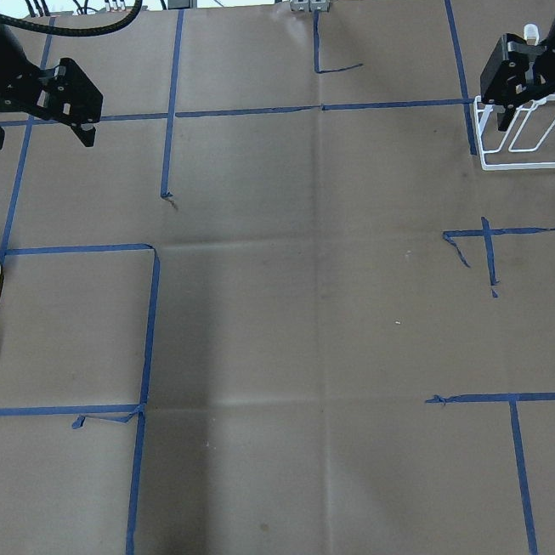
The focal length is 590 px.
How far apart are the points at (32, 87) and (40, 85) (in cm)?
0.6
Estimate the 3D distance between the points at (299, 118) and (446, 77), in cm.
25.6
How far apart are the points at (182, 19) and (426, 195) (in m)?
0.562
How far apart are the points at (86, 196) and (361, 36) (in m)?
0.542
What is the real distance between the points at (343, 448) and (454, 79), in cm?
61.9
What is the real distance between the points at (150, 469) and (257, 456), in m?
0.139
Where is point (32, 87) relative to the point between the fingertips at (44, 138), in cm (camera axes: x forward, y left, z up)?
-9.2, -3.1, 2.5
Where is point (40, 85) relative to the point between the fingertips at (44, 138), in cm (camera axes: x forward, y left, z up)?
-9.0, -3.6, 2.8
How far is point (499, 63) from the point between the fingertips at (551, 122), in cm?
11.1
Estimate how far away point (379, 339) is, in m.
0.814
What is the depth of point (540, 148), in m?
0.923
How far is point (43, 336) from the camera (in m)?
0.846
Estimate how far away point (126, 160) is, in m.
0.963
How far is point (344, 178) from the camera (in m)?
0.925
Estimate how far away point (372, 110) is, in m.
0.978
